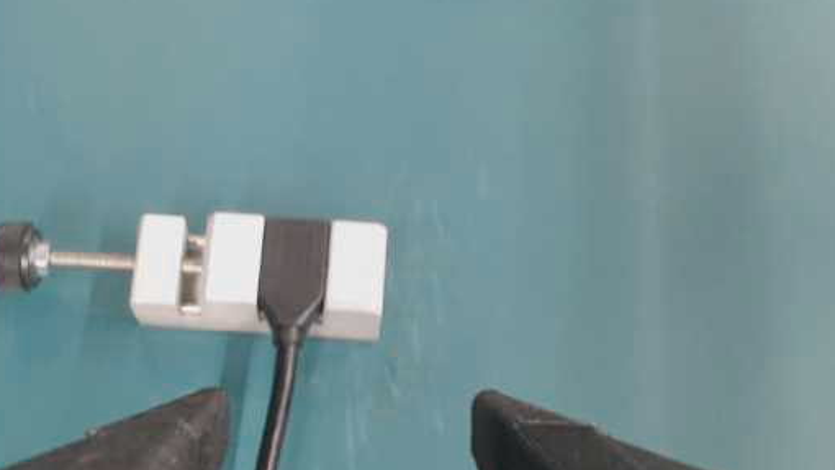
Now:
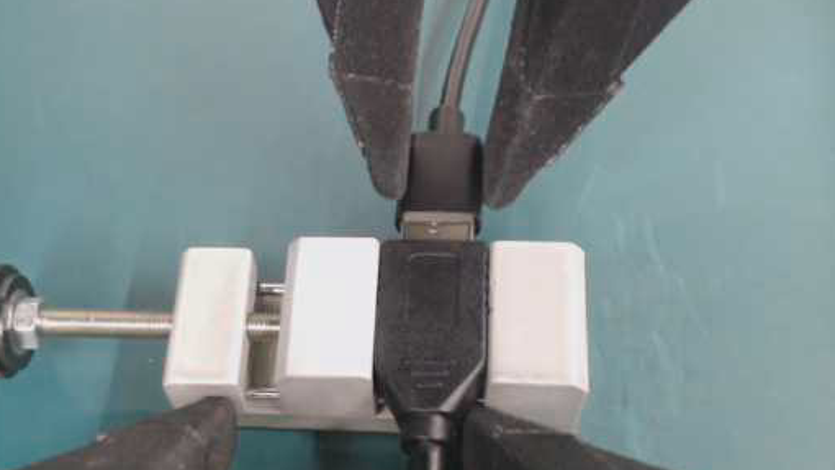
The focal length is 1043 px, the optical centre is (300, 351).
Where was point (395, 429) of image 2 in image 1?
[268, 333]
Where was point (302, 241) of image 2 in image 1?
[216, 216]
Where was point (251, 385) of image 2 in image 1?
[182, 304]
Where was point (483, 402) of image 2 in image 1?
[322, 320]
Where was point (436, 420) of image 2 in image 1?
[293, 329]
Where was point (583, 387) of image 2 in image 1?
[379, 314]
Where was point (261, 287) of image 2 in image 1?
[189, 240]
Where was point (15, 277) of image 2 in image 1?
[33, 229]
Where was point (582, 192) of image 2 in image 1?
[397, 180]
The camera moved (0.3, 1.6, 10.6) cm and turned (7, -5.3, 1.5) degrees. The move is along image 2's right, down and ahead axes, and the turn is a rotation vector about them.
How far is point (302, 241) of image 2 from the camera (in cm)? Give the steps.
Match in image 1: (216, 216)
Lens distortion: small
Corrected for the turn = (216, 216) rotated by (-7, 5.3, -1.5) degrees = (311, 345)
Disparity in y = 345 - 241 = 104 px
Pixels from centre = 345 - 351 = -6 px
Depth = (focal length * move down - pixels from centre * move ahead) / disparity = (1043 * 1.6 - (-6) * 10.6) / 104 = (1668.8 - (-63.6)) / 104 = 1732.4 / 104 = 16.7 cm
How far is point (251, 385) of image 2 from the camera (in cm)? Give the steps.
Match in image 1: (182, 304)
Lens distortion: small
Corrected for the turn = (182, 304) rotated by (-7, 5.3, -1.5) degrees = (279, 433)
Disparity in y = 433 - 385 = 48 px
Pixels from centre = 433 - 351 = 82 px
Depth = (focal length * move down - pixels from centre * move ahead) / disparity = (1043 * 1.6 - 82 * 10.6) / 48 = (1668.8 - 869.2) / 48 = 799.6 / 48 = 16.7 cm
